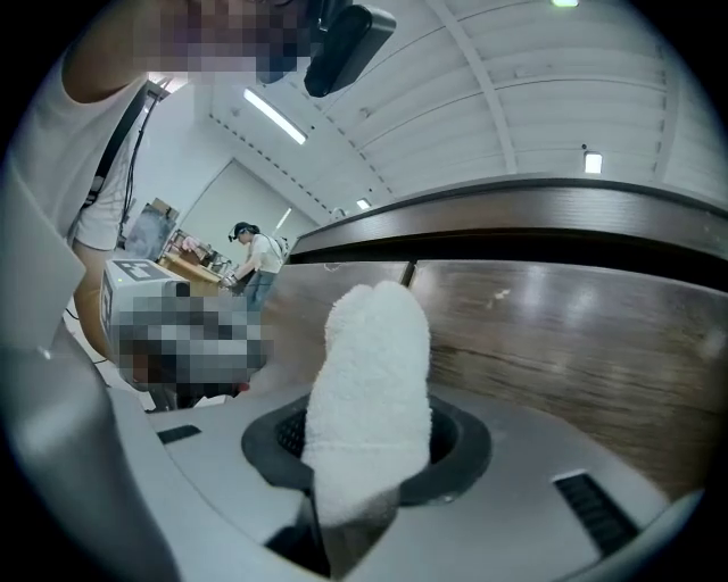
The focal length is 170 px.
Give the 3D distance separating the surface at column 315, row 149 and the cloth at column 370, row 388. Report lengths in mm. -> 3537 mm
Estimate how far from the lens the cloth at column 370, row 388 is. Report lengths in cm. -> 7 cm
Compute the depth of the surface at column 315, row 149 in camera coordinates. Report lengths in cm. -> 241 cm
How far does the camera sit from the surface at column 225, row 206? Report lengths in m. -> 2.91 m
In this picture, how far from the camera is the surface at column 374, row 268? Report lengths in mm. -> 180 mm
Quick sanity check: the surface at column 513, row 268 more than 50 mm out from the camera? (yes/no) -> yes
